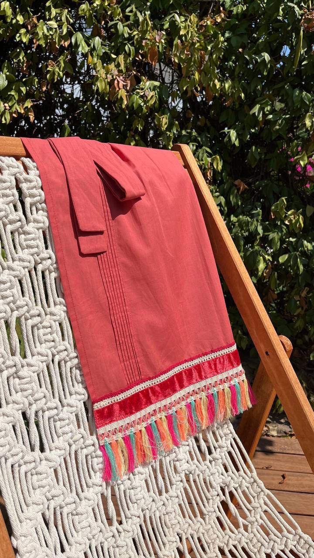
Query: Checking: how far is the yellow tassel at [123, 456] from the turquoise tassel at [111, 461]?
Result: 4 cm.
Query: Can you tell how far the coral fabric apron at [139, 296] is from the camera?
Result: 184 cm.
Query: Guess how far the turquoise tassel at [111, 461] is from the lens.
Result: 170 cm.
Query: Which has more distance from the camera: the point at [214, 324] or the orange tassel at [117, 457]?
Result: The point at [214, 324].
